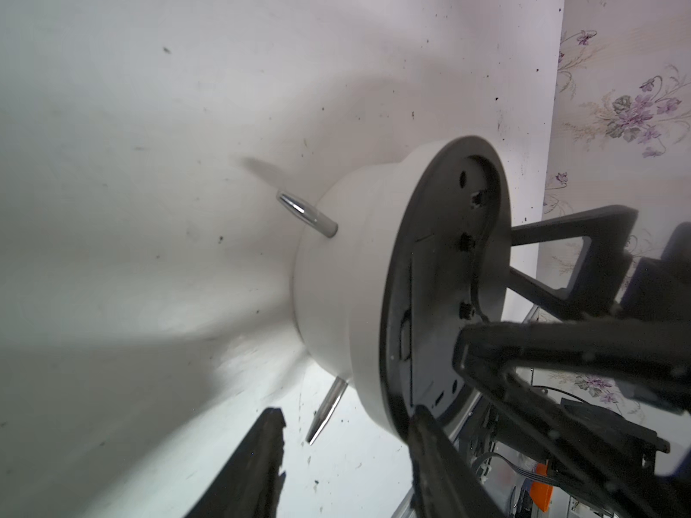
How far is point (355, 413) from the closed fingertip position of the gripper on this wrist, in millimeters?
81

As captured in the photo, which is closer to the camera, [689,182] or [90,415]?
[90,415]

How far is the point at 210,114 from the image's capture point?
0.088 meters

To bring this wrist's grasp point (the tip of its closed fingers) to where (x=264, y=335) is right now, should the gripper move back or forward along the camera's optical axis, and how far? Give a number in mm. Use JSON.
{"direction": "forward", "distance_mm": 19}

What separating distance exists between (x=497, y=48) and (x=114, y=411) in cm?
34.5

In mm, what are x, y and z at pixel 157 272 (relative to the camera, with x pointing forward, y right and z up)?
(84, -54, -4)

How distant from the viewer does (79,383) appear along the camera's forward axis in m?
0.075

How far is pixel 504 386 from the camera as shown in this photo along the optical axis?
0.092 m

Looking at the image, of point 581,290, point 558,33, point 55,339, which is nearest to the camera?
point 55,339

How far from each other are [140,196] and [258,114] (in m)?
0.045

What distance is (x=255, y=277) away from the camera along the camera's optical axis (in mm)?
108

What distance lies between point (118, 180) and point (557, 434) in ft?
0.459

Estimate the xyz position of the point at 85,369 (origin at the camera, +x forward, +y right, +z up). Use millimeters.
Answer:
(76, -67, -27)

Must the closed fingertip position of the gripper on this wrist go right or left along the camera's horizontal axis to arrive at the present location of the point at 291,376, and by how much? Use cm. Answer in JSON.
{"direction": "left", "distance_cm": 2.4}

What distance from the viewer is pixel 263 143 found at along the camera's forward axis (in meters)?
0.102

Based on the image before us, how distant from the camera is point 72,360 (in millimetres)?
73

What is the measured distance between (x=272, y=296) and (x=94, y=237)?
0.057 meters

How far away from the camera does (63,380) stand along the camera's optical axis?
73mm

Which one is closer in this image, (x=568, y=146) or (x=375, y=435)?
(x=375, y=435)

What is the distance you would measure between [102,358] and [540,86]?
52.7cm

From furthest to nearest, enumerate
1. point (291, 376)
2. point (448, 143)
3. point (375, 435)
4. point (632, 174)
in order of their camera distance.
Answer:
point (632, 174)
point (375, 435)
point (291, 376)
point (448, 143)

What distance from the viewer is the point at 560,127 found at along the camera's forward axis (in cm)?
53.9

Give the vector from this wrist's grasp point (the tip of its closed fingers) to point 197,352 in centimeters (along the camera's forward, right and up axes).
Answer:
(0.0, -5.0, 2.1)

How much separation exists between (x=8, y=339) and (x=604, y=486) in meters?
0.156

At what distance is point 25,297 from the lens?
0.215 ft

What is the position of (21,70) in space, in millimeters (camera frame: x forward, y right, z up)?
(60, -67, 37)

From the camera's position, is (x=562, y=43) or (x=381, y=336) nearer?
(x=381, y=336)
